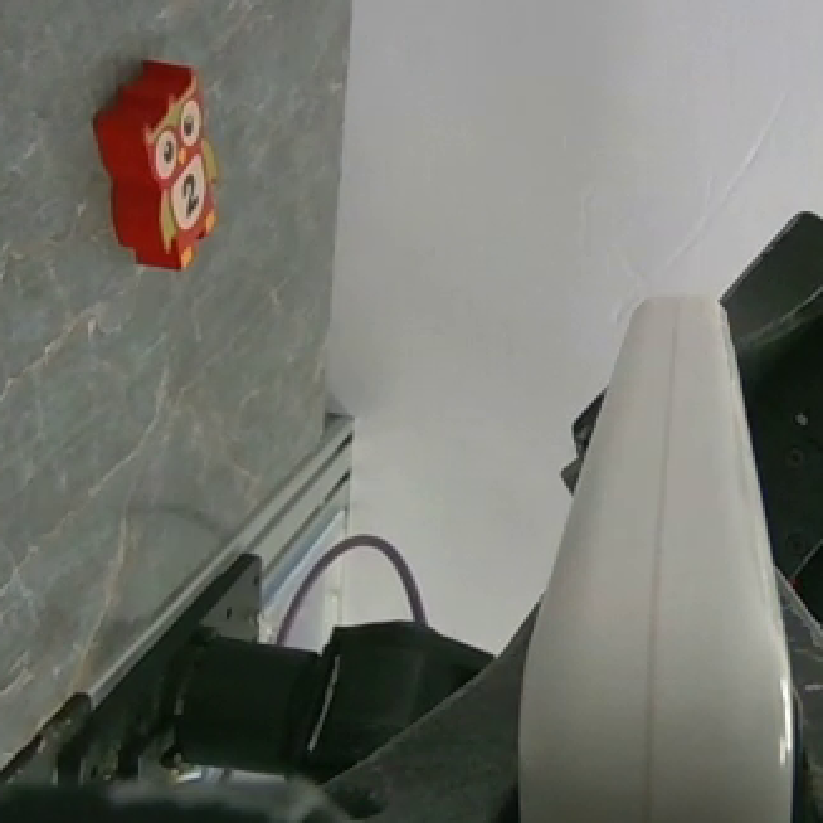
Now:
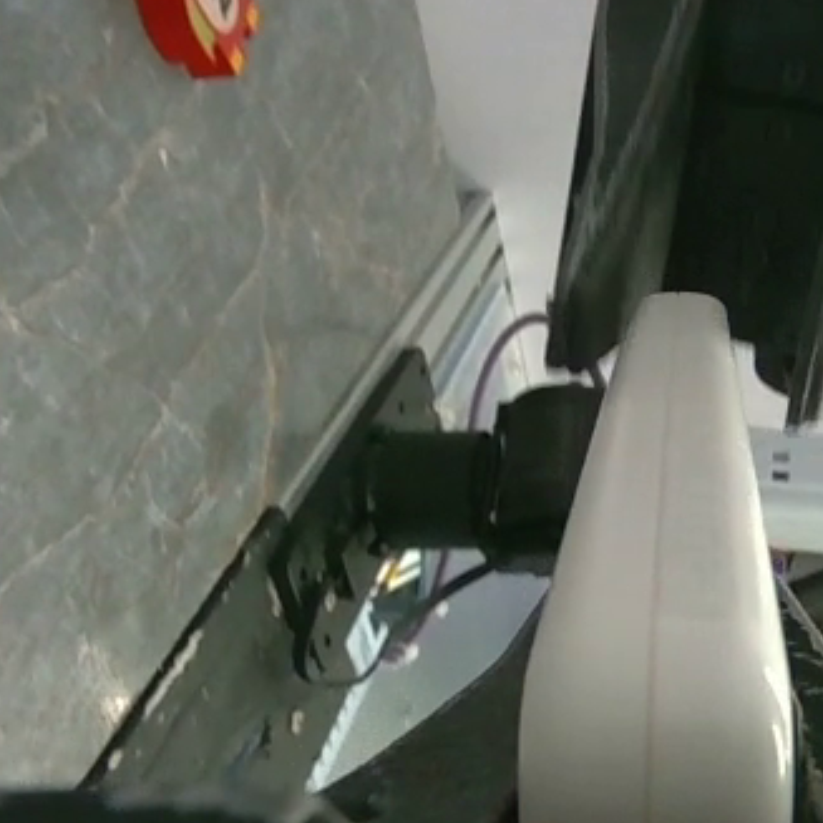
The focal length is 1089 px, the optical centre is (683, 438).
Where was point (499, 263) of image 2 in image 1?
[343, 487]
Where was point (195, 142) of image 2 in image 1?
[121, 319]
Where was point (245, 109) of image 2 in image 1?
[172, 299]
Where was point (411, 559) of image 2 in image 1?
[195, 776]
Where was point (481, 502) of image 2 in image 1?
[298, 726]
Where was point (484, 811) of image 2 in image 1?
on the gripper
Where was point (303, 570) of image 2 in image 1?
[95, 766]
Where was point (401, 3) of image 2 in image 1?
[323, 233]
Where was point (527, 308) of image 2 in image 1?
[358, 531]
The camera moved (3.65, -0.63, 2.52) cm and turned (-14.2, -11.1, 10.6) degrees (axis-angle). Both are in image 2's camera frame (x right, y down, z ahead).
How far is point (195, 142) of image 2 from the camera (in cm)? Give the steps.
In image 1: (121, 319)
Lens distortion: small
Without the rotation = (121, 319) rotated by (14.2, 11.1, -10.6) degrees = (312, 140)
Disparity in x = 312 − 195 = 117 px
Pixels from centre = 312 − 683 = -371 px
Depth = (focal length × move right − pixels from centre × move ahead) / disparity = (1089 × 3.65 − (-371) × 2.52) / 117 = (3974.85 − (-934.92)) / 117 = 4909.77 / 117 = 42.0 cm
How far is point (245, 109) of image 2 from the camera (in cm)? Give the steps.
In image 1: (172, 299)
Lens distortion: small
Without the rotation = (172, 299) rotated by (14.2, 11.1, -10.6) degrees = (351, 110)
Disparity in x = 351 − 245 = 106 px
Pixels from centre = 351 − 683 = -332 px
Depth = (focal length × move right − pixels from centre × move ahead) / disparity = (1089 × 3.65 − (-332) × 2.52) / 106 = (3974.85 − (-836.64)) / 106 = 4811.49 / 106 = 45.4 cm
